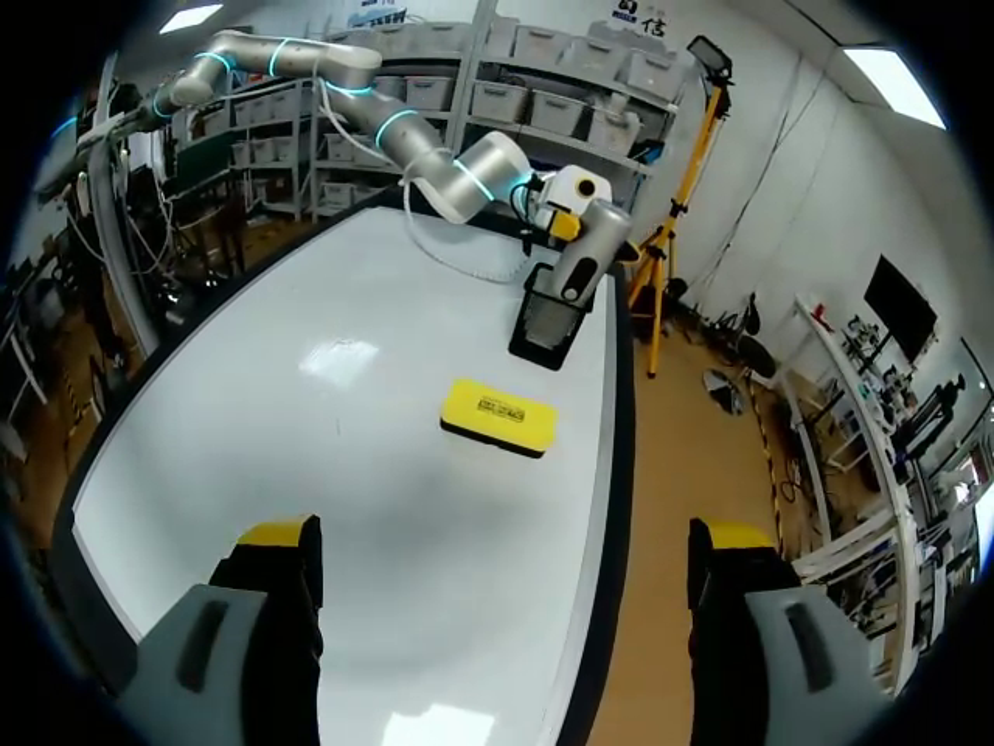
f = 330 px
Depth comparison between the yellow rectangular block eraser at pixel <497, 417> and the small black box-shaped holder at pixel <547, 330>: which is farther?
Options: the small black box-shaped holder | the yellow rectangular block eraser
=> the small black box-shaped holder
